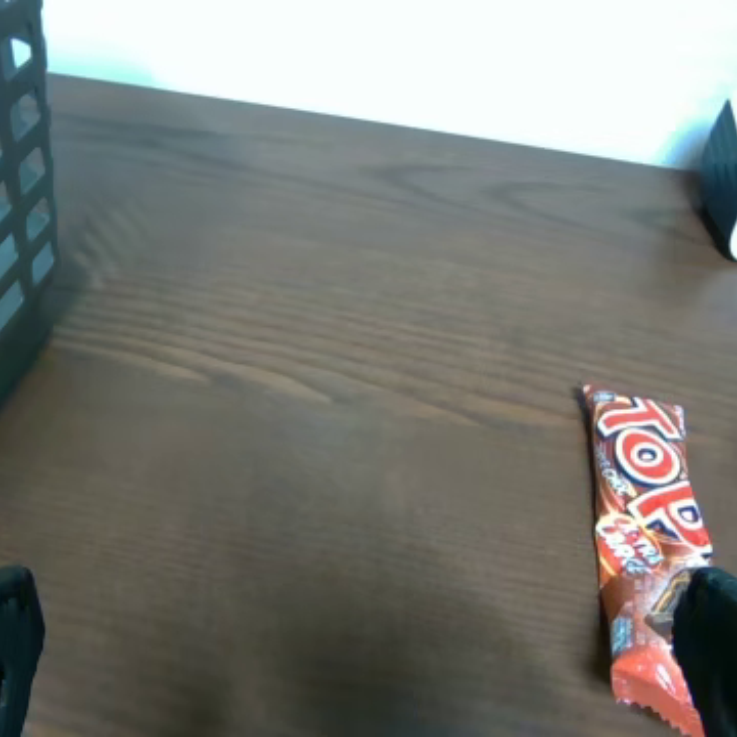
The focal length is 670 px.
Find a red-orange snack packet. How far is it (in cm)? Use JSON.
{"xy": [649, 535], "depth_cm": 26.8}
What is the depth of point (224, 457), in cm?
29.3
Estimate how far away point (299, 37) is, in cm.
54.7
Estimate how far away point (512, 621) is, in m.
0.249
